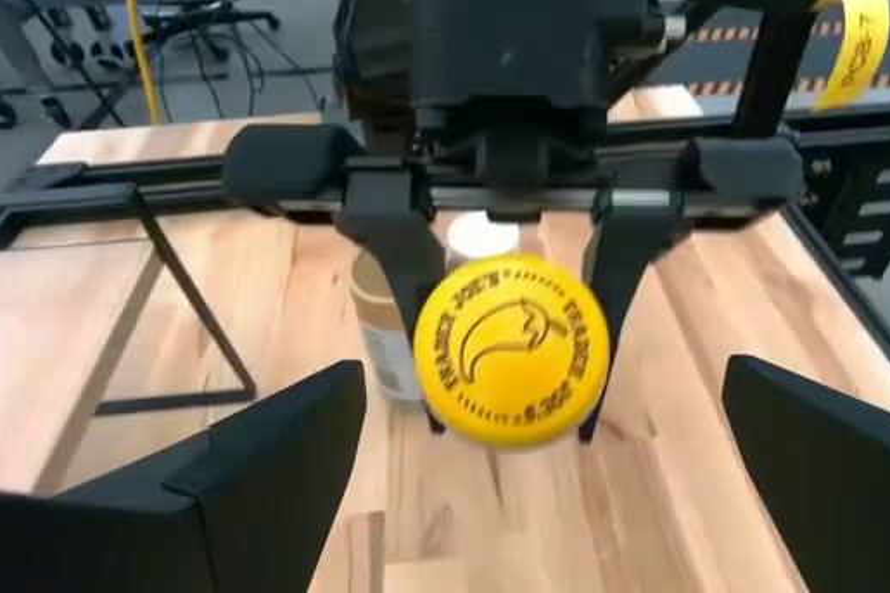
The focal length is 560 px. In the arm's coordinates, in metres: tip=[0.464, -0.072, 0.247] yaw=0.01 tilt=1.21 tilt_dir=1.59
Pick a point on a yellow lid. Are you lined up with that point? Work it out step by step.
Yellow lid: at (514, 351)
Where the gripper would land if it went straight down: below the image
Offset right in the image ≈ -0.007 m
Offset up in the image ≈ 0.022 m
Image right, in the arm's axes = (cos(yaw), sin(yaw)) = (cos(0.01), sin(0.01)) = (1.000, 0.010)
Image up, in the arm's axes = (-sin(yaw), cos(yaw)) = (-0.010, 1.000)
Move = offset right * image right + offset up * image up = -0.007 * (1.000, 0.010) + 0.022 * (-0.010, 1.000) = (-0.007, 0.022) m
Target = tip + move = (0.464, -0.072) + (-0.007, 0.022) = (0.457, -0.050) m
Distance to move = sqrt((-0.007)^2 + 0.022^2) = 0.023 m
Lined up (within 0.02 m)? 0.023 >= 0.02, so no
